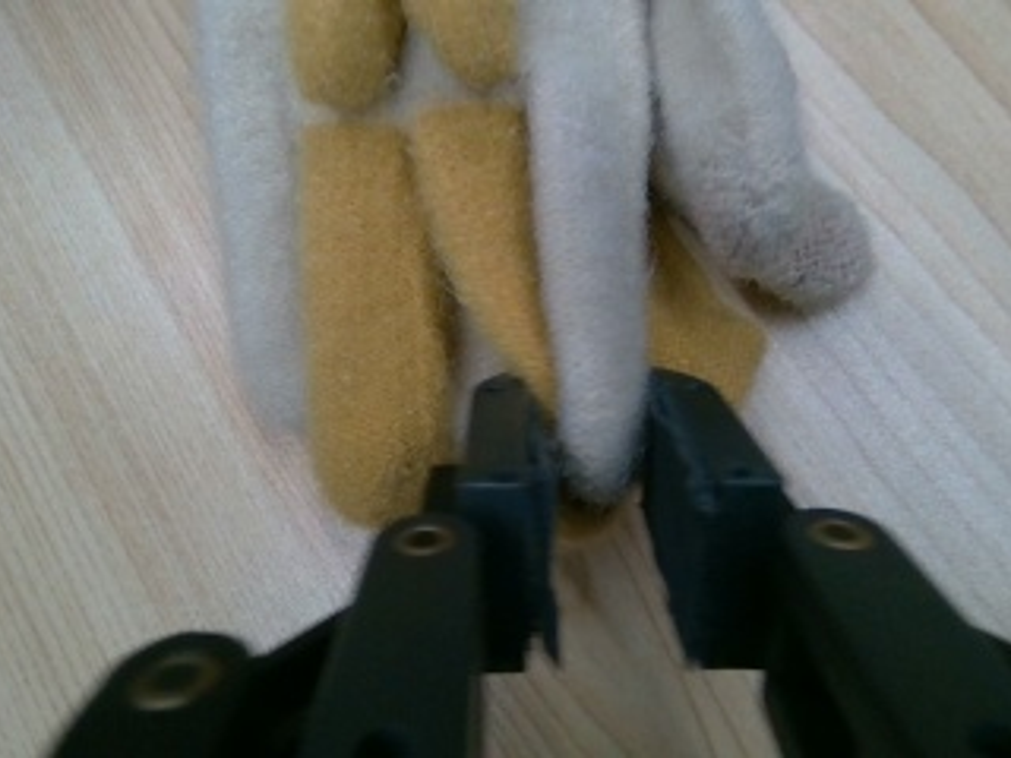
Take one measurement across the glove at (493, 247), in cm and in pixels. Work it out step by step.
Real span ≈ 11.0 cm
Edges: (226, 267), (859, 221)
Span in the image = √((859 - 226)² + (267 - 221)²) = 635 px
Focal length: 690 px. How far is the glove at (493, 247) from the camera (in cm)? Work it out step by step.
Depth = focal length · real span / span in the image = 690 · 11.0 / 635 = 12.0 cm
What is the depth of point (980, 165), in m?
0.13
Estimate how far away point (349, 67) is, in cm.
11.5
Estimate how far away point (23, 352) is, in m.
0.13
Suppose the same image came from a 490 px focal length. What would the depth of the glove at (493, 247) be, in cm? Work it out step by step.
Depth = focal length · real span / span in the image = 490 · 11.0 / 635 = 8.5 cm
